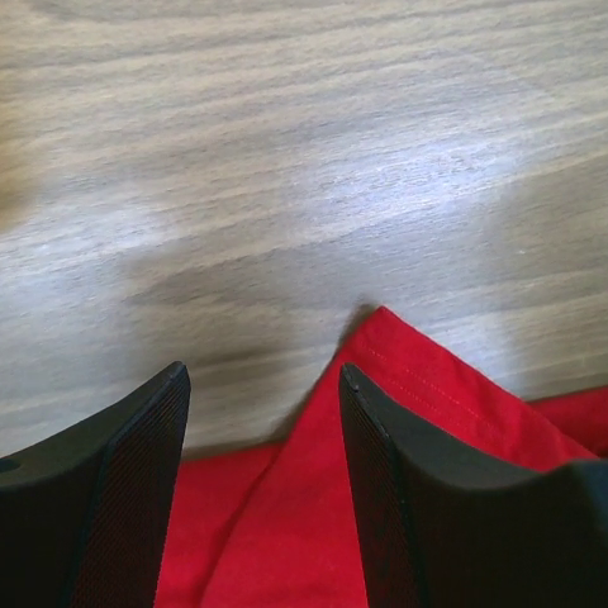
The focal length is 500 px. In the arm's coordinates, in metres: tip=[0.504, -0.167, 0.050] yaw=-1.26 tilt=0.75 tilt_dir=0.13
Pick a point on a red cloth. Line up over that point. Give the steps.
Red cloth: pixel (262, 535)
Spot straight below the gripper: (250, 352)
Error right in the image ≈ 0.003 m
Error up in the image ≈ -0.068 m
Image right, in the arm's axes = (cos(yaw), sin(yaw)) = (cos(-1.26), sin(-1.26)) = (0.306, -0.952)
Image up, in the arm's axes = (-sin(yaw), cos(yaw)) = (0.952, 0.306)
Move = error right · image right + error up · image up = 0.003 · (0.306, -0.952) + (-0.068) · (0.952, 0.306) = (-0.064, -0.024) m
New position = tip + move = (0.504, -0.167) + (-0.064, -0.024) = (0.440, -0.191) m
Length of the move = √((-0.064)² + (-0.024)²) = 0.068 m
Lined up to begin with (within 0.02 m)? 0.068 ≥ 0.02, so no
